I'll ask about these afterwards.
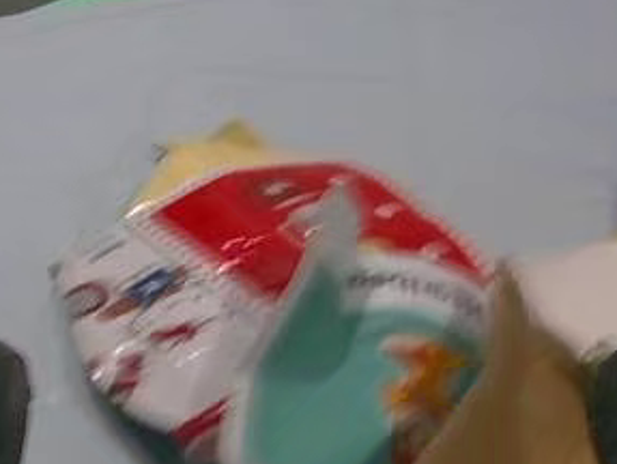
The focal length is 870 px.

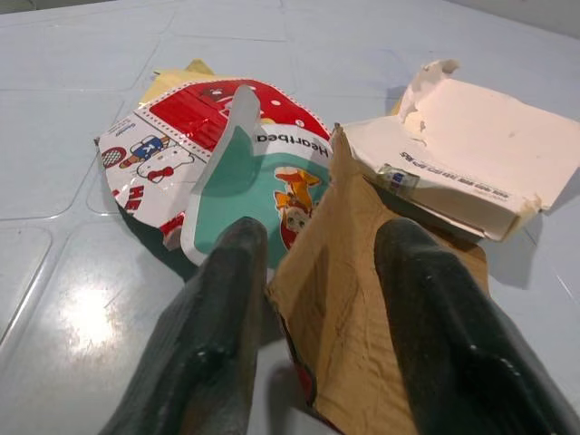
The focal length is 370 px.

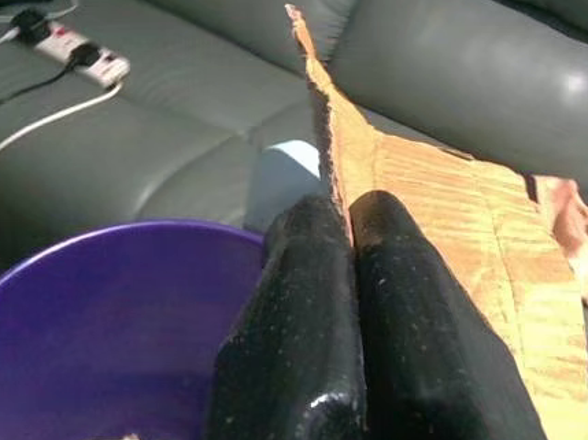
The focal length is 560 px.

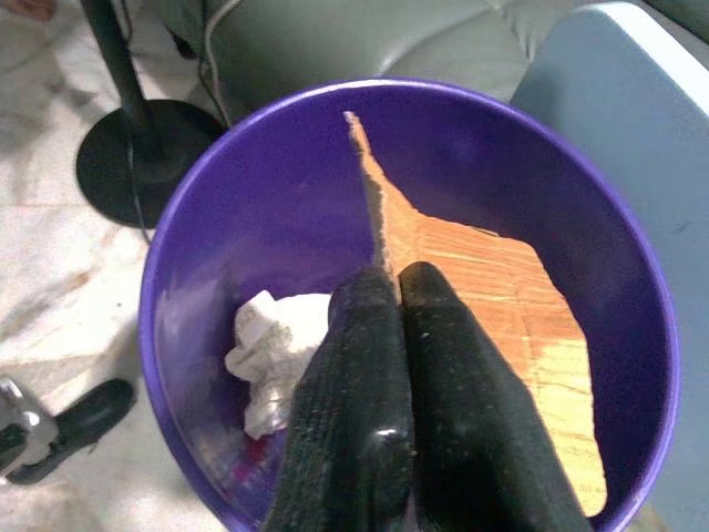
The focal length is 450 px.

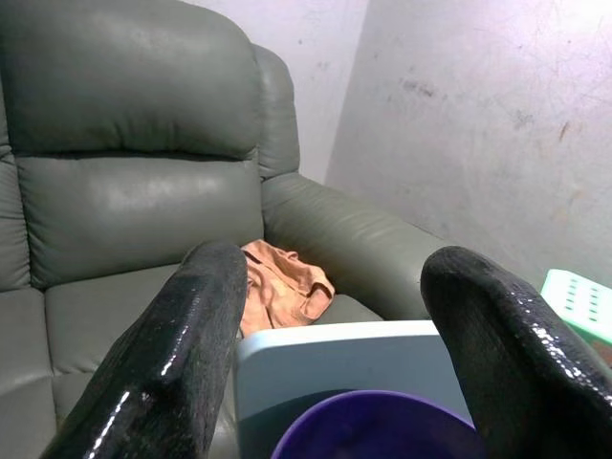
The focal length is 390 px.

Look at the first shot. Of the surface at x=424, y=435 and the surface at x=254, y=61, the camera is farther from the surface at x=254, y=61.
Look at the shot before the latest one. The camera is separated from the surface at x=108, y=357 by 707 millimeters.
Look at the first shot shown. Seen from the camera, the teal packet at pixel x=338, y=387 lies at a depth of 190 millimeters.
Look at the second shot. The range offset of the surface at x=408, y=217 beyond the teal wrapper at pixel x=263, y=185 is 33 millimeters.
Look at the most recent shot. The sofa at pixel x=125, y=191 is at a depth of 829 millimeters.
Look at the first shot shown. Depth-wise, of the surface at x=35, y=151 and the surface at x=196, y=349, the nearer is the surface at x=196, y=349.
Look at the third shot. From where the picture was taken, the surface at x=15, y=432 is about 411 millimeters away.
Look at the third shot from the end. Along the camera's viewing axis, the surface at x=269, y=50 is 1017 millimeters out.
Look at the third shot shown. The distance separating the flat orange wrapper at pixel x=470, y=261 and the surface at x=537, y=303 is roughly 18 millimeters.
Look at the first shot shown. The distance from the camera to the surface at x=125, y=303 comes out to 226 millimeters.
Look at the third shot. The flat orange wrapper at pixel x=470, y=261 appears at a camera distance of 136 millimeters.
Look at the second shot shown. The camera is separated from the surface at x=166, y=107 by 196 millimeters.
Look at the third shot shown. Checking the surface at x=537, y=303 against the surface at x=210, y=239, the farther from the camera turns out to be the surface at x=210, y=239.
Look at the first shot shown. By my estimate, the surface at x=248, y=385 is 175 millimeters from the camera.
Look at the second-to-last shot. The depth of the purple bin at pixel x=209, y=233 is 259 millimeters.
